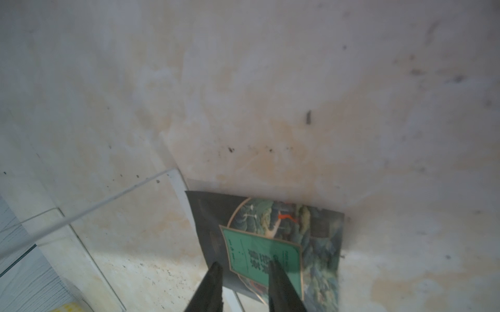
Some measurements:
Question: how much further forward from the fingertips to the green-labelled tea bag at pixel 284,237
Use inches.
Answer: approx. 0.3 inches

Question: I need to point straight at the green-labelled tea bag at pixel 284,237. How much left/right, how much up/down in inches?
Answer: right: 0.8 inches, up: 0.5 inches

